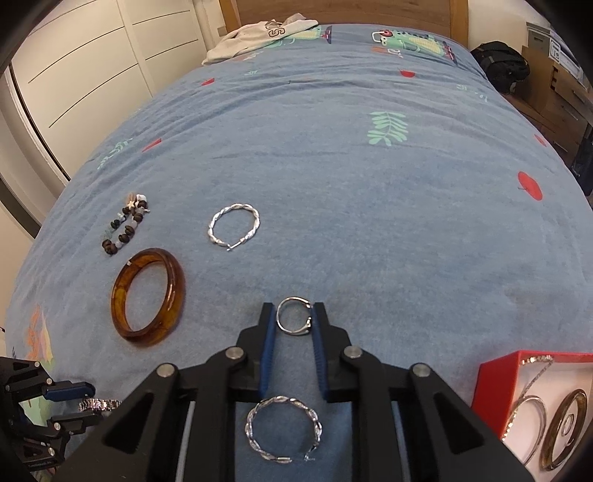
(1) If you measured from the camera, how much farther would the surface at (357, 168) be than the surface at (447, 281), in millimetres?
Solution: 65 millimeters
(2) Estimate how far from the lens the surface at (252, 219) is. (Unit: millimetres)
Solution: 166 millimeters
(3) How far is the surface at (447, 281) located from the surface at (252, 219), in millimetres?
Solution: 142 millimeters
(4) Which would the camera see as farther away: the surface at (274, 128) or the surface at (167, 125)?
Solution: The surface at (167, 125)
